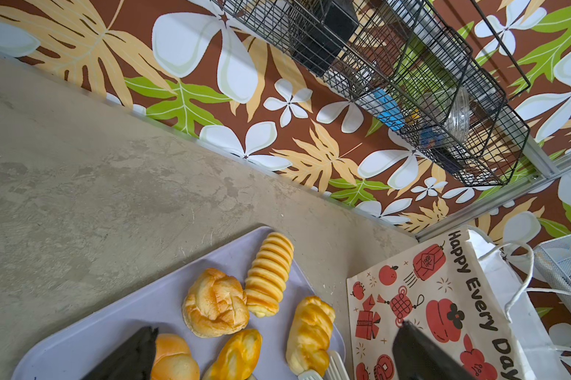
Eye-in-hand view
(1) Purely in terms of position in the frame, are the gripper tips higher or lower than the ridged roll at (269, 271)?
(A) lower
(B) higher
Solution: (A) lower
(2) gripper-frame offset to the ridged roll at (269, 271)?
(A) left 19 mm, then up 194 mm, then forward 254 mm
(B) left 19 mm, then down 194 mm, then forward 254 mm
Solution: (B) left 19 mm, then down 194 mm, then forward 254 mm
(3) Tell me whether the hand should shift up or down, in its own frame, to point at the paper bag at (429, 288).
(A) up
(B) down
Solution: (B) down
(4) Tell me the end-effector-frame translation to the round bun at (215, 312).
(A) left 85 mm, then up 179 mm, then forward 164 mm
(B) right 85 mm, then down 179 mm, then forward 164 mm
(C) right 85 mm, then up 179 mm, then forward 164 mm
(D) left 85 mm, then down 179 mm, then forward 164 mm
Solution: (D) left 85 mm, then down 179 mm, then forward 164 mm
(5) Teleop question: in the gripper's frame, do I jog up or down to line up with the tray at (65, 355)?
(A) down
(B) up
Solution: (A) down
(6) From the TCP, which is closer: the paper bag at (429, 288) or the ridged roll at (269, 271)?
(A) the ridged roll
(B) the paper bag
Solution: (A) the ridged roll
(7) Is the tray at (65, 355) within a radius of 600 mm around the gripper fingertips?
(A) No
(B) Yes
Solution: (B) Yes
